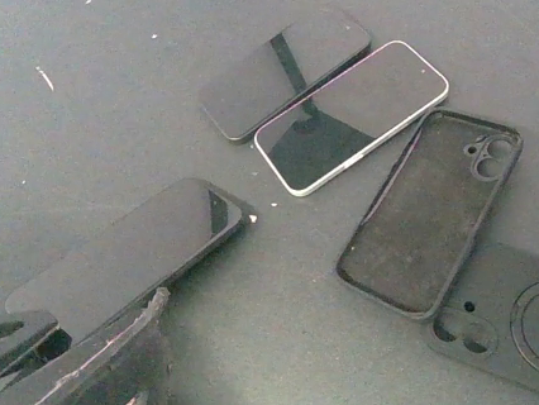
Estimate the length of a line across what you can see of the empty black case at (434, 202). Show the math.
Physical size: about 15.0 cm
Opposite edges: (380, 301), (480, 120)
Size in pixels = sqrt((480 - 380)^2 + (301 - 120)^2) = 207 px
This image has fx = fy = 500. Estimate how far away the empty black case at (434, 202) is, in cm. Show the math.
Depth = focal length * physical size / size in pixels = 500 * 15.0 / 207 = 36.2 cm
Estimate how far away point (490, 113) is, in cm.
37.1
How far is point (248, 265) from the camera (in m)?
0.343
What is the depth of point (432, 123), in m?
0.374
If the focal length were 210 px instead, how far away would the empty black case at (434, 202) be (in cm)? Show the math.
Depth = focal length * physical size / size in pixels = 210 * 15.0 / 207 = 15.2 cm
